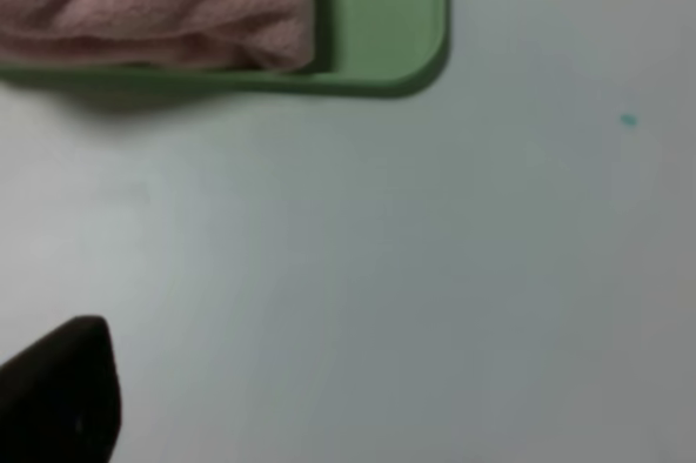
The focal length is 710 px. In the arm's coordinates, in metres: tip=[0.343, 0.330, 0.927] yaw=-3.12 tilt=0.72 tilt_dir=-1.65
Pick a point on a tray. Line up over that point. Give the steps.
Tray: pixel (383, 15)
Where the gripper would land: (349, 397)
Gap right in the picture ≈ 0.018 m
Gap up in the picture ≈ 0.196 m
Picture right, in the arm's axes = (cos(yaw), sin(yaw)) = (cos(-3.12), sin(-3.12)) = (-1.000, -0.022)
Picture up, in the arm's axes = (-sin(yaw), cos(yaw)) = (0.022, -1.000)
Move = gap right × picture right + gap up × picture up = 0.018 × (-1.000, -0.022) + 0.196 × (0.022, -1.000) = (-0.014, -0.196) m
New position = tip + move = (0.343, 0.330) + (-0.014, -0.196) = (0.329, 0.134) m
Distance to move = √((-0.014)² + (-0.196)²) = 0.196 m
Lined up already (within 0.02 m)? 0.196 ≥ 0.02, so no
